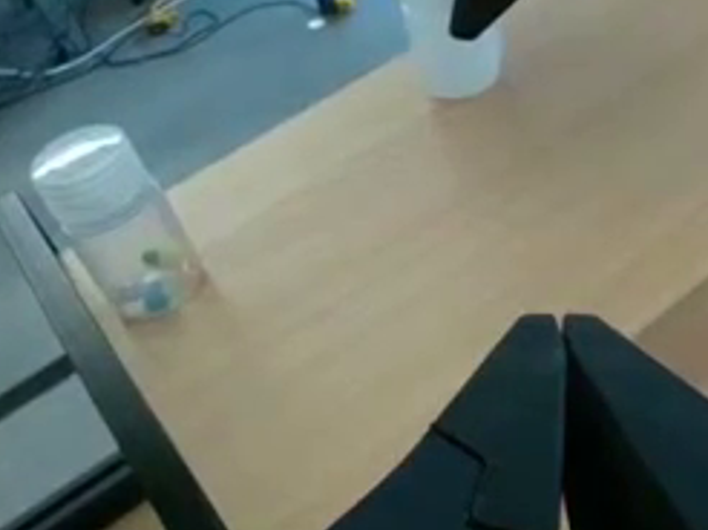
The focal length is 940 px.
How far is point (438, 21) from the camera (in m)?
0.366
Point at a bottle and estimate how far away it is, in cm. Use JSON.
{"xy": [93, 182], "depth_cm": 29.6}
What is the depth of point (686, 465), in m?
0.070
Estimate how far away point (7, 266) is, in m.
2.191
